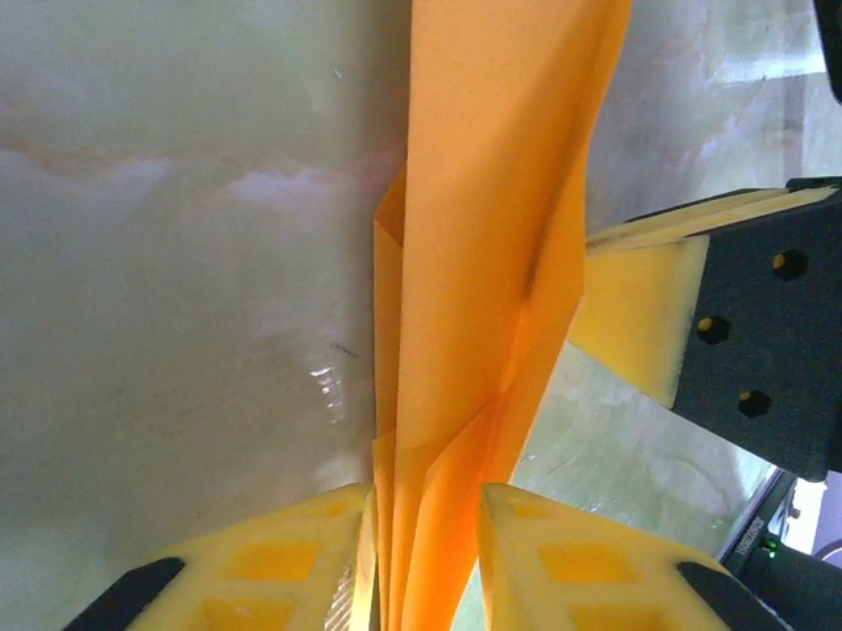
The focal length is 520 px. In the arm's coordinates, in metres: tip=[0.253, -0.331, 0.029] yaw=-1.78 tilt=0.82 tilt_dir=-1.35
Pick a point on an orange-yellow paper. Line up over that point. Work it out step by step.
Orange-yellow paper: pixel (480, 230)
Going straight down, the gripper lands at: (379, 450)
Offset right in the picture ≈ 0.024 m
Offset up in the picture ≈ 0.044 m
Picture right, in the arm's axes = (cos(yaw), sin(yaw)) = (cos(-1.78), sin(-1.78)) = (-0.208, -0.978)
Picture up, in the arm's axes = (-sin(yaw), cos(yaw)) = (0.978, -0.208)
Move = offset right × picture right + offset up × picture up = 0.024 × (-0.208, -0.978) + 0.044 × (0.978, -0.208) = (0.038, -0.033) m
Goal = tip + move = (0.253, -0.331) + (0.038, -0.033) = (0.291, -0.364) m
Length of the move = √(0.038² + (-0.033)²) = 0.050 m
Already lined up (within 0.02 m)? 0.050 ≥ 0.02, so no
